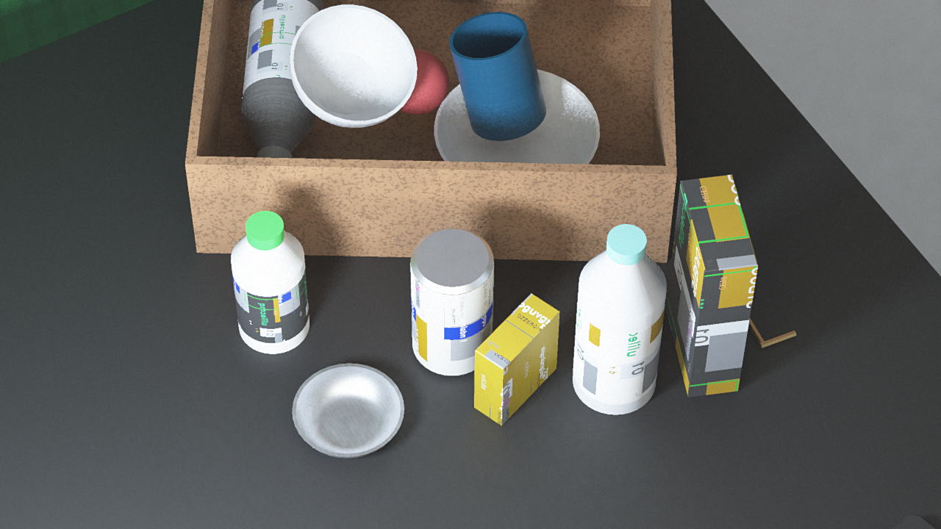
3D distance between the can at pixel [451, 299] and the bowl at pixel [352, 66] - 0.3 metres
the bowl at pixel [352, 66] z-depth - 2.2 metres
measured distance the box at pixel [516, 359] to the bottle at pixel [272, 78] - 0.4 metres
